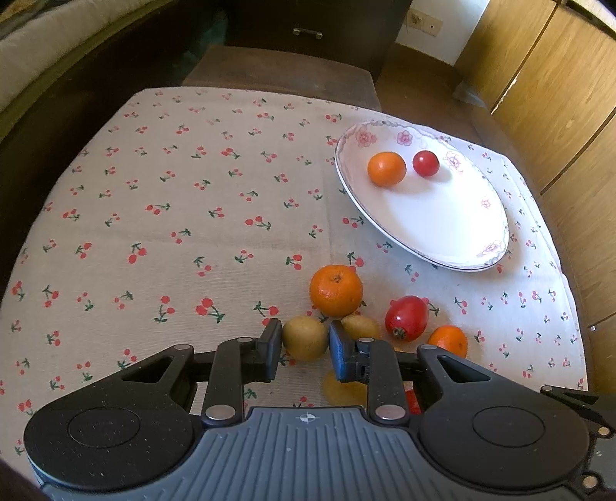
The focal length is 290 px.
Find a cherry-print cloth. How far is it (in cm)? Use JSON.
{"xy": [173, 216], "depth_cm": 20.3}
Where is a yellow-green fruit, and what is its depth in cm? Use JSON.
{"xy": [305, 337], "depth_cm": 14.3}
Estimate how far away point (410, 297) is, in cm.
19.0
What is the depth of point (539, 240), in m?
0.29
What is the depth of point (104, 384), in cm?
6.1
